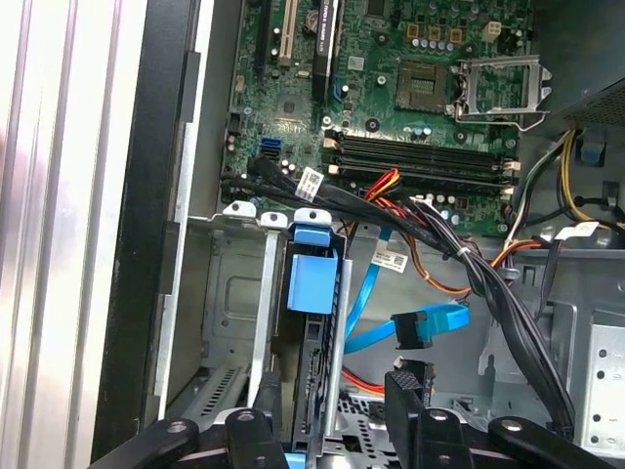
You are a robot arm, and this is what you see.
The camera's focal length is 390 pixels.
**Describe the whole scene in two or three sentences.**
The photo looks down into an open desktop computer case with a green motherboard at the top and bundles of cables running across the middle. Blue plastic parts and flat blue cables sit near the center, beside bare metal bays. Black gripper fingers reach in from the bottom edge, and a ridged silvery surface lies along the left.

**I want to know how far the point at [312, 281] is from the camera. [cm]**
18.1 cm.

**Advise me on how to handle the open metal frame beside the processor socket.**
Lift gently; avoid touching socket pins.

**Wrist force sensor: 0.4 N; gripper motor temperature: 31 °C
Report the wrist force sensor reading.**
The wrist force sensor reads 0.4 N.

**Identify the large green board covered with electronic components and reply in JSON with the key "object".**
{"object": "motherboard"}

